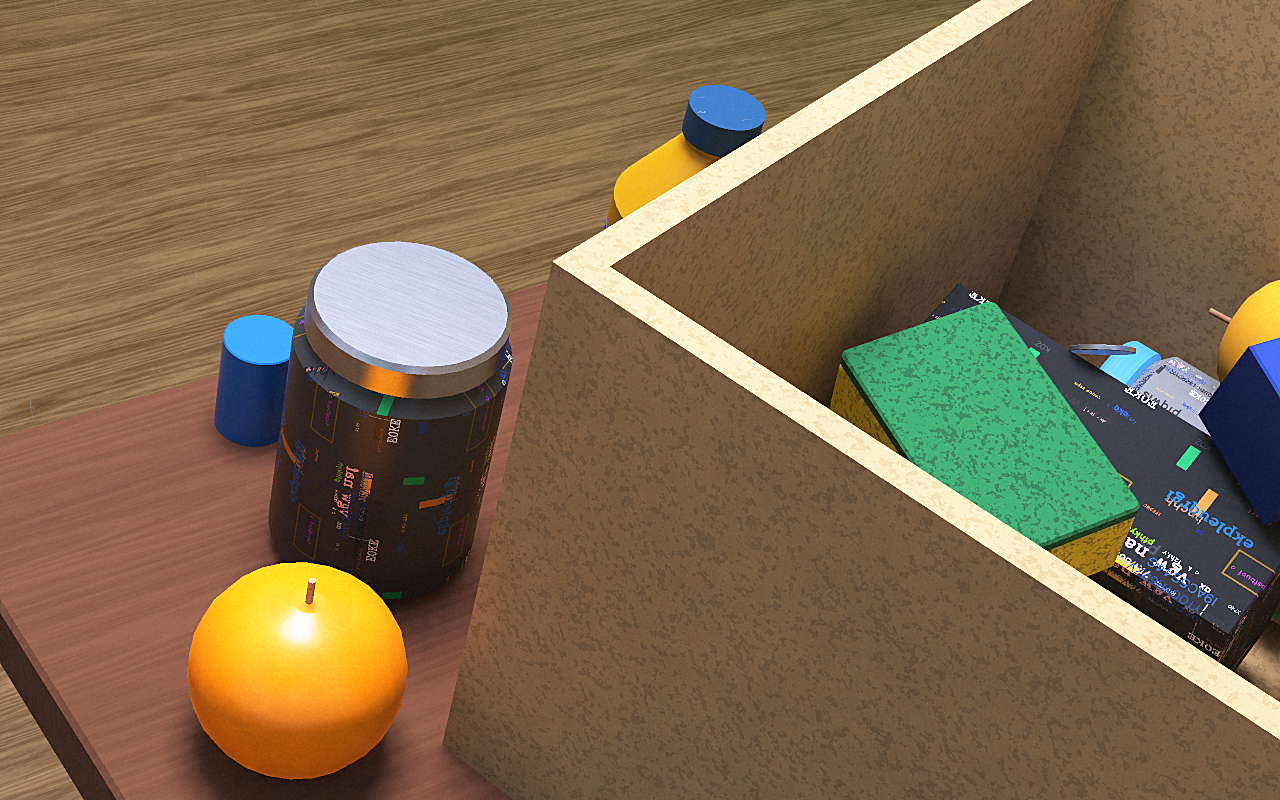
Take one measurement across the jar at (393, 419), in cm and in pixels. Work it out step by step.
Actual span ≈ 7.7 cm
Edge pixels: (284, 395), (494, 442)
Span in the image = sqrt((494 - 284)^2 + (442 - 395)^2) = 215 px
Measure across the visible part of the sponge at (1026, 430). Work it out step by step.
Actual span ≈ 10.8 cm
Edge pixels: (883, 337), (1139, 504)
Span in the image = sqrt((1139 - 883)^2 + (504 - 337)^2) = 306 px
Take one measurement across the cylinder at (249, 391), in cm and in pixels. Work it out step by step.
Actual span ≈ 5.2 cm
Edge pixels: (242, 444), (260, 315)
Span in the image = sqrt((260 - 242)^2 + (444 - 315)^2) = 130 px
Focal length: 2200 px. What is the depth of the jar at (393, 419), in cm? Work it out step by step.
Depth = focal length * actual span / span in the image = 2200 * 7.7 / 215 = 78.8 cm
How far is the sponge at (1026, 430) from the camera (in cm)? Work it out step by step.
Depth = focal length * actual span / span in the image = 2200 * 10.8 / 306 = 77.6 cm
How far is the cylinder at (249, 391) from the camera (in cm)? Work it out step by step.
Depth = focal length * actual span / span in the image = 2200 * 5.2 / 130 = 88.0 cm
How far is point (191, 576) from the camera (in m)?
0.82
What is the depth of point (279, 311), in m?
2.10
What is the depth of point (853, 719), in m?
0.65
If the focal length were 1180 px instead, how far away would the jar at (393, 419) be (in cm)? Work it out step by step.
Depth = focal length * actual span / span in the image = 1180 * 7.7 / 215 = 42.3 cm
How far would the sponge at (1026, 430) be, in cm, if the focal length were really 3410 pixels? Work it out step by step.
Depth = focal length * actual span / span in the image = 3410 * 10.8 / 306 = 120.4 cm
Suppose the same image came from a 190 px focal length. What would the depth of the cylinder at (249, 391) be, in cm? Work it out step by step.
Depth = focal length * actual span / span in the image = 190 * 5.2 / 130 = 7.6 cm
